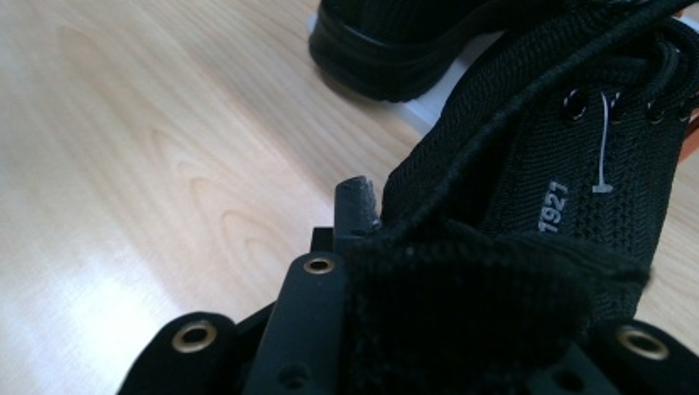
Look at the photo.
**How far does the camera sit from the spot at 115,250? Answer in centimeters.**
19.0 cm

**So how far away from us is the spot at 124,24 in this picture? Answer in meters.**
0.271 m

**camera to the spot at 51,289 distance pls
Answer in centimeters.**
17.8 cm

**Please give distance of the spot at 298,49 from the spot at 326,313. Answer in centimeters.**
24.6 cm

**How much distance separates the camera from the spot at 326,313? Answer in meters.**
0.067 m

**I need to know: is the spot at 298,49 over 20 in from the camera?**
no

